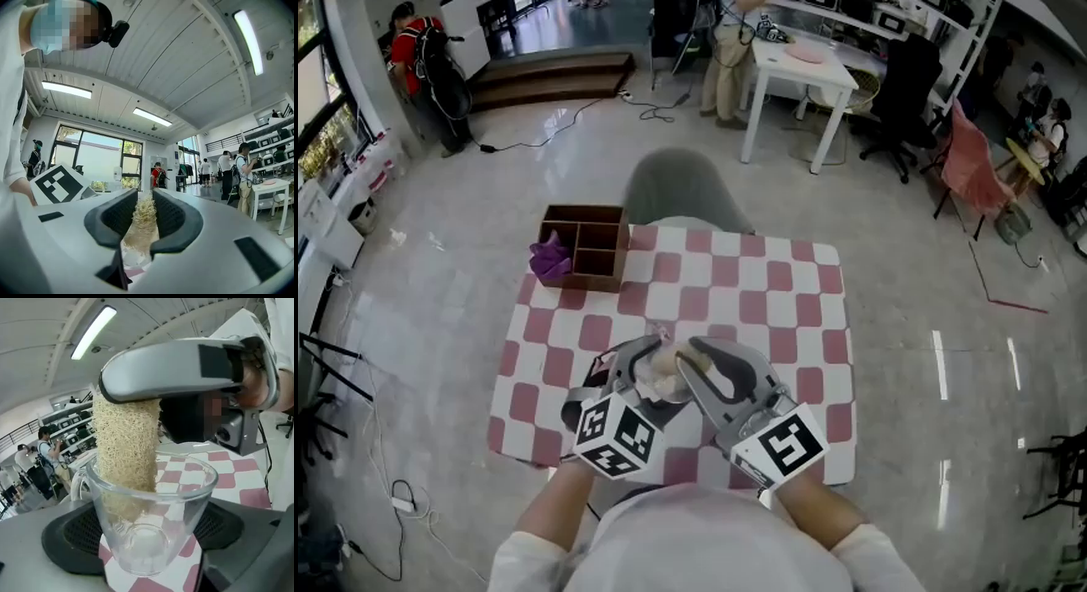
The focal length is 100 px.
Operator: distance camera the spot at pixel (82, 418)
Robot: 2.41 m
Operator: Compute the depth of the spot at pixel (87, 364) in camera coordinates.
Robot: 2.22 m
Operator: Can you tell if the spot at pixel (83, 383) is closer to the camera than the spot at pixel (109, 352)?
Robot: No
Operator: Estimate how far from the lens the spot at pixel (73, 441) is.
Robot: 2.17 m
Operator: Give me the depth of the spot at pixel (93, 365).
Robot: 2.44 m
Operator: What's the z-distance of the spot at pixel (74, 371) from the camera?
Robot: 2.20 m
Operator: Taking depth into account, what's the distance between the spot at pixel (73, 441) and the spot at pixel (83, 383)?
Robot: 2.05 m
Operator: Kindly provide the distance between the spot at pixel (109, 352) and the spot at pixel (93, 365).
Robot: 0.63 m
